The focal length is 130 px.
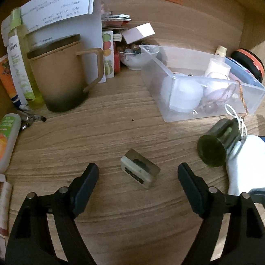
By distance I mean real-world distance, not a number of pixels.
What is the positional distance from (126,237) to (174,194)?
0.206 feet

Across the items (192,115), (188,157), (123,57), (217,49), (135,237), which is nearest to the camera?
(135,237)

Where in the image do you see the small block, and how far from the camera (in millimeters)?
[139,170], 102 millimeters

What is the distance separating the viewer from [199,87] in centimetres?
12.6

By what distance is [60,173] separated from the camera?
121 millimetres

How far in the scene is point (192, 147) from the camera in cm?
14.5

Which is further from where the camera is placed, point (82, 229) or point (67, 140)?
point (67, 140)

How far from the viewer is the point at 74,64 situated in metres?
0.142

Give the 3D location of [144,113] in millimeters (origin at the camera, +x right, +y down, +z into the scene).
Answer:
(18, -27, 183)

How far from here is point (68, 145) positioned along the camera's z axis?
0.145 meters

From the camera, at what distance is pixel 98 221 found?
91 millimetres

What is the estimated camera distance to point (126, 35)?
0.713ft

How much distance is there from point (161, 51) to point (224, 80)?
0.524ft

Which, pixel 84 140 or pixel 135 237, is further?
pixel 84 140

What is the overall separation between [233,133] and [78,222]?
188 mm

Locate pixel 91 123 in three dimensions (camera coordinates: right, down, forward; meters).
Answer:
(-0.058, -0.012, 0.169)

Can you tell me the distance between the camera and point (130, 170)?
107mm

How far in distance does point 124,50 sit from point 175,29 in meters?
0.199
